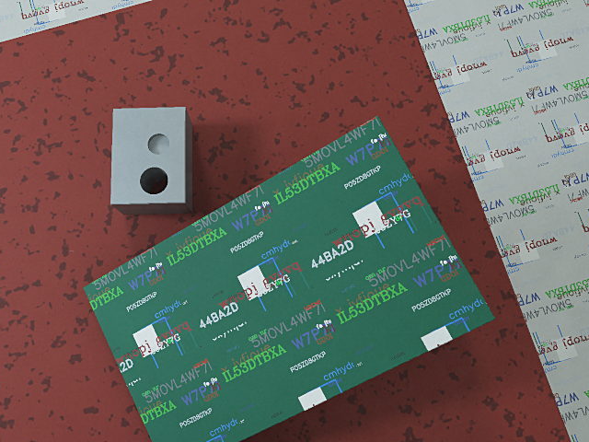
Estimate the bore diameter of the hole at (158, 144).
Around 0.014 metres.
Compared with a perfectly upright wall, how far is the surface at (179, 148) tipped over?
Around 90 degrees.
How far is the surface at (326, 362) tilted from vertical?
Around 74 degrees.
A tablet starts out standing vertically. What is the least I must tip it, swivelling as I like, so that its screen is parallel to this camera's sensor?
Around 79 degrees.
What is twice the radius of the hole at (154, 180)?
Around 0.018 metres.
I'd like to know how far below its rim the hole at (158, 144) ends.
Around 0.004 metres.
